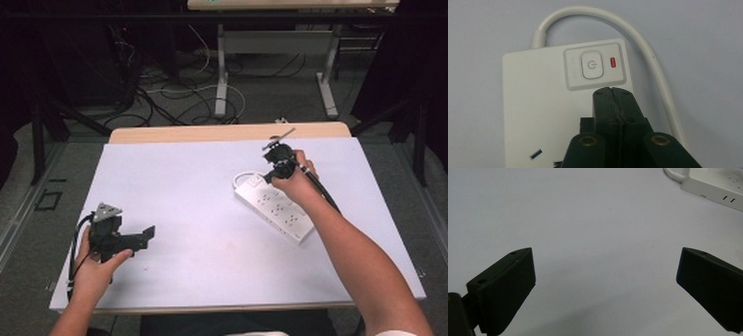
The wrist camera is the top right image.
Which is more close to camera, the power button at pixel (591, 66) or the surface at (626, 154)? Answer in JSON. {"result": "surface at (626, 154)"}
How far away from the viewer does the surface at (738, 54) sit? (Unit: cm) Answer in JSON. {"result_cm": 16.9}
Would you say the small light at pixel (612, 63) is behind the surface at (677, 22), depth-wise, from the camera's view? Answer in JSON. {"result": false}
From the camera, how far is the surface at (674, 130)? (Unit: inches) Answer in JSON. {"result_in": 5.4}
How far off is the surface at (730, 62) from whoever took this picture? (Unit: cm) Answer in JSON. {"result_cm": 16.7}
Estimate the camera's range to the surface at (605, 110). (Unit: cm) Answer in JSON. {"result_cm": 8.3}
